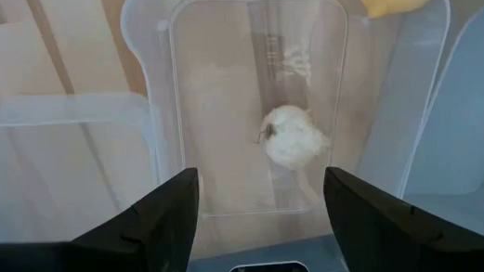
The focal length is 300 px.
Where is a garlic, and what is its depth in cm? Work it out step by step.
Location: (295, 141)
Edges: (269, 112), (309, 161)
Span in the image = sqrt((309 - 269)^2 + (161 - 112)^2) = 63 px
Real span ≈ 4.2 cm
Depth = focal length * real span / span in the image = 300 * 4.2 / 63 = 20.0 cm
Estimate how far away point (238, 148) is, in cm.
23.7
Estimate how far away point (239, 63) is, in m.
0.209
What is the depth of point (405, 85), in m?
0.207
